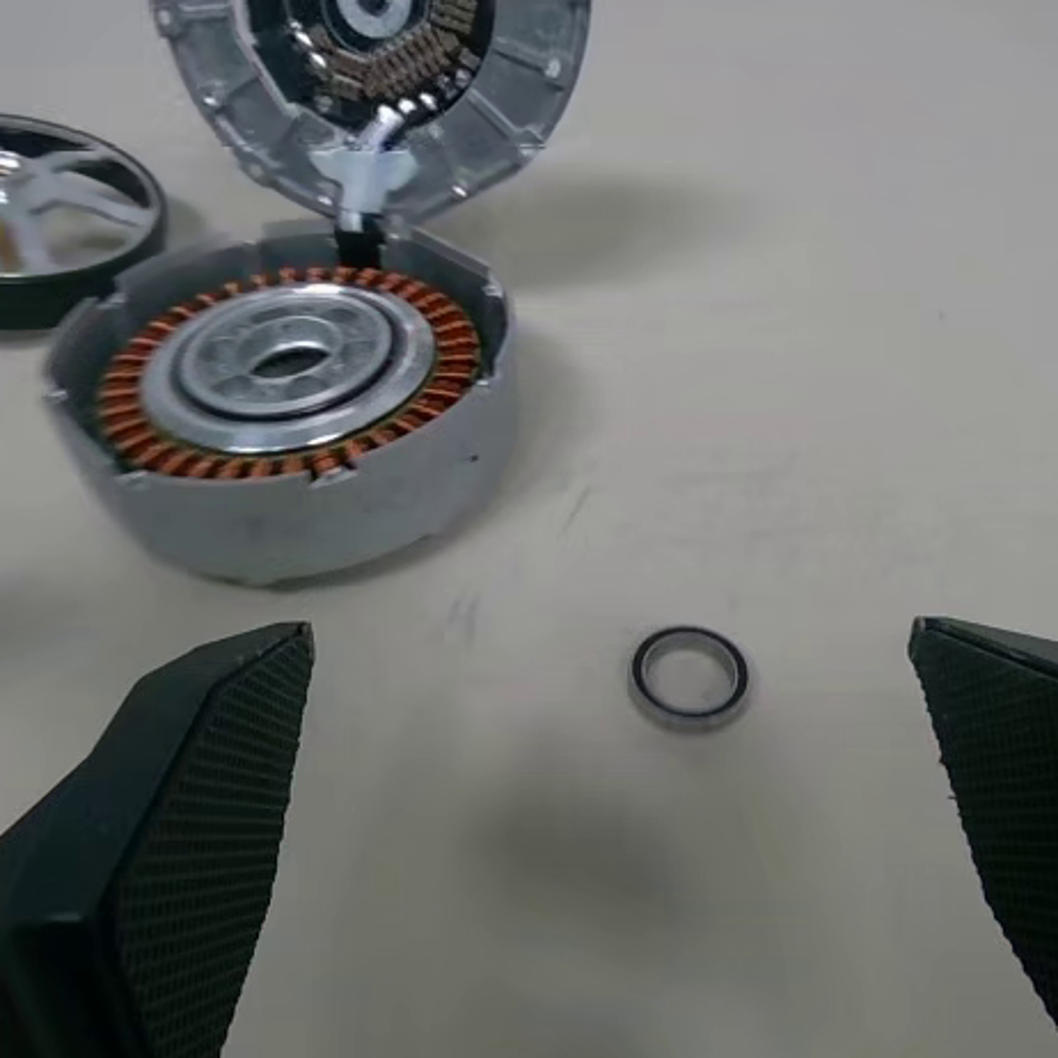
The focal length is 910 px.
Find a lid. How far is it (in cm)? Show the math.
Position in the image: (388, 108)
Edges: (204, 114), (559, 114)
Size in pixels = 559 − 204 = 355 px
Actual size ≈ 8.0 cm
Distance from the camera = focal length × actual size ÷ size in pixels = 910 × 8.0 ÷ 355 = 20.5 cm
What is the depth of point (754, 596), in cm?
16.6
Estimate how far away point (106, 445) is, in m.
0.176
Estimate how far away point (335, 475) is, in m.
0.156
